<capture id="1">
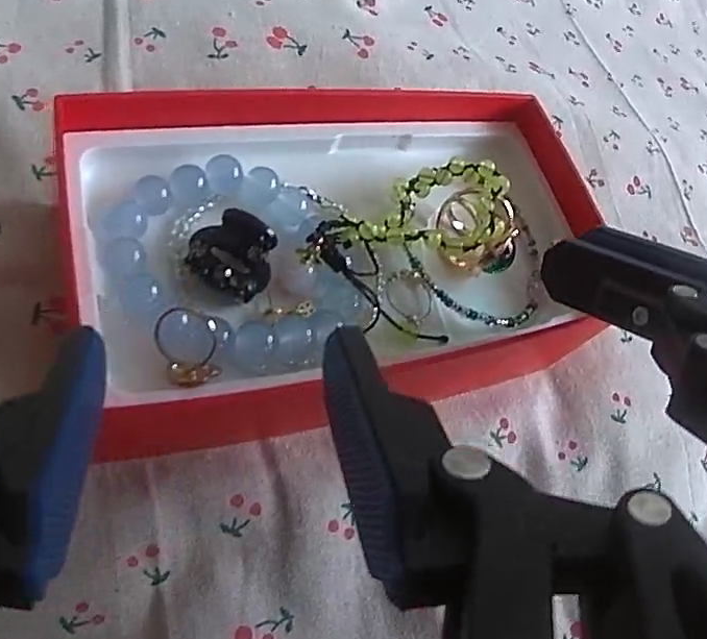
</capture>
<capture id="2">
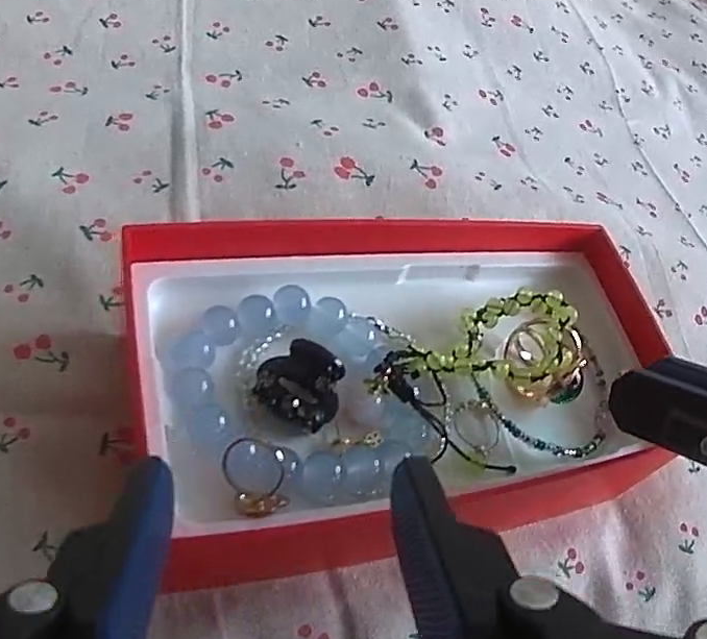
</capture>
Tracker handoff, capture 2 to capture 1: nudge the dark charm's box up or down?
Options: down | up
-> up
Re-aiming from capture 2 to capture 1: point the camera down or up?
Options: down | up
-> down
